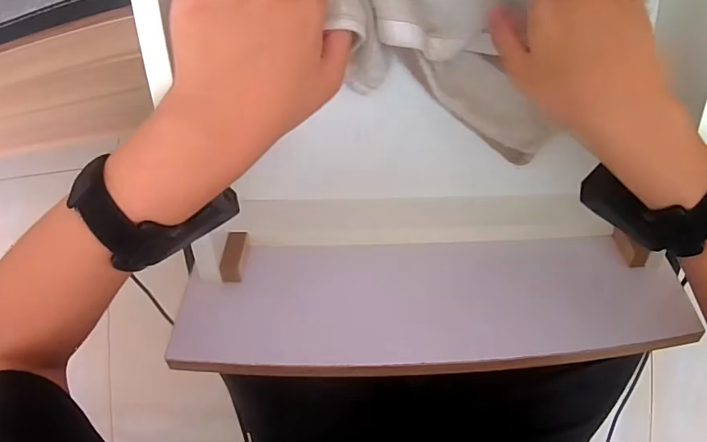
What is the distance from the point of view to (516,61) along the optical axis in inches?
10.18

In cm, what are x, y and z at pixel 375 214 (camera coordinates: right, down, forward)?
(1.6, -0.5, 37.0)

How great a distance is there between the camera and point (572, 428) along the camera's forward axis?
442 mm

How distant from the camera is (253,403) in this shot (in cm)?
49.3

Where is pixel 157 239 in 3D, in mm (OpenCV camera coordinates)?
(-101, 10, 242)

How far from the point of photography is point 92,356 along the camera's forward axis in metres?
0.66

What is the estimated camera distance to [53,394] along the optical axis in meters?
0.24

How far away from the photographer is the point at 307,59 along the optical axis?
235mm

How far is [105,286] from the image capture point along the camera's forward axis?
257 mm

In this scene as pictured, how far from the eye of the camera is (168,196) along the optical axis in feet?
0.74

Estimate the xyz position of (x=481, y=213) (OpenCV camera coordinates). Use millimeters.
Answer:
(99, -5, 373)

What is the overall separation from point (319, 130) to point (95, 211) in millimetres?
193

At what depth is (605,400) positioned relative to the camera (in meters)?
0.45
